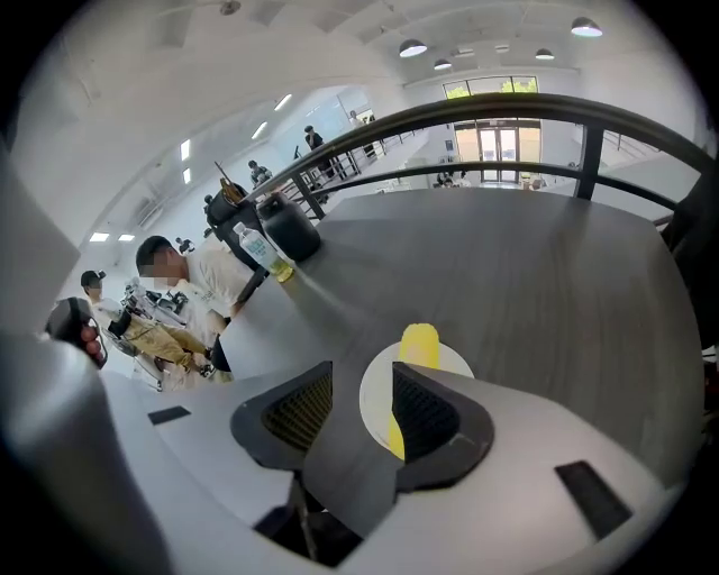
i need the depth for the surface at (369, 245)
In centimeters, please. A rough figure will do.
~45 centimeters.
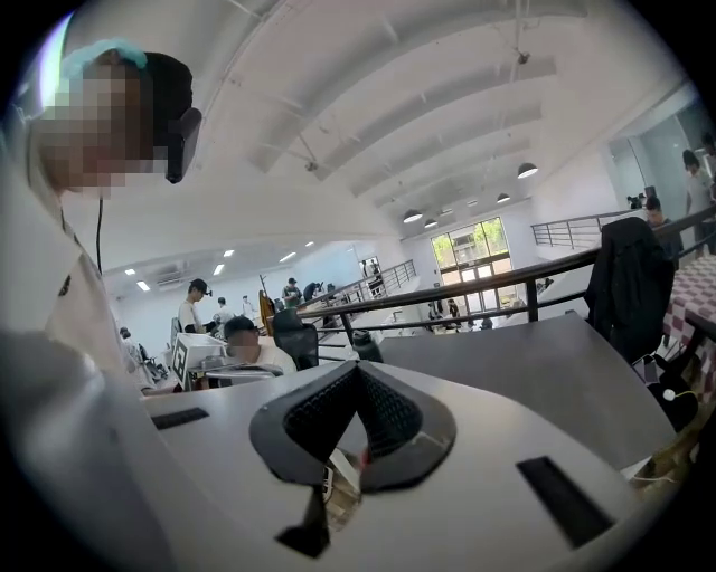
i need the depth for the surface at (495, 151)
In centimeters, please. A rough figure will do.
~304 centimeters.
